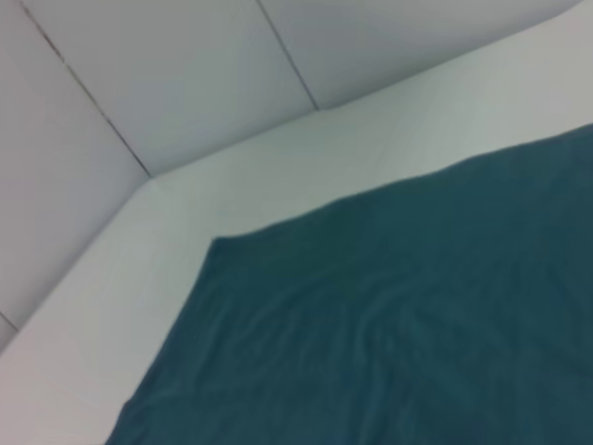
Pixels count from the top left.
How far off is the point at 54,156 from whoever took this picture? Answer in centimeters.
101.0 centimeters
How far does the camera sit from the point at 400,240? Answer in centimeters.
54.7 centimeters
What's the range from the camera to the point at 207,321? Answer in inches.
24.2 inches
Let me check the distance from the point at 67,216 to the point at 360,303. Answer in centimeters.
66.9 centimeters
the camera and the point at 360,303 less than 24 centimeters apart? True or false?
false
